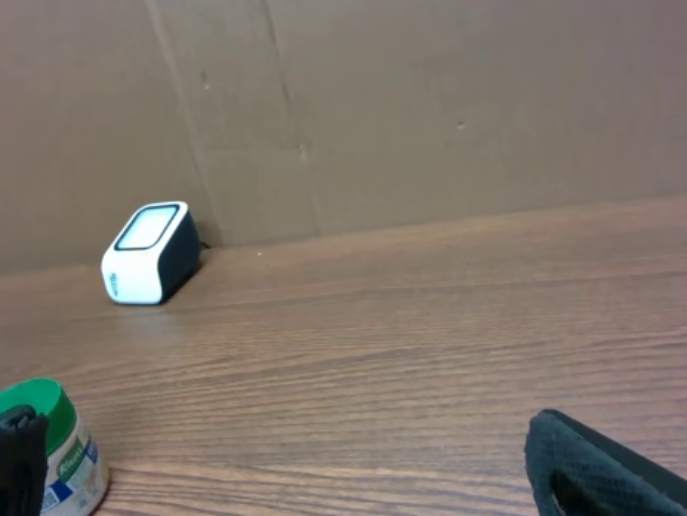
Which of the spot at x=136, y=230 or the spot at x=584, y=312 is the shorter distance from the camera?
the spot at x=584, y=312
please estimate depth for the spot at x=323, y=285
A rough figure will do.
21 inches
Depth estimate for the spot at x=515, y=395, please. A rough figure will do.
13 inches
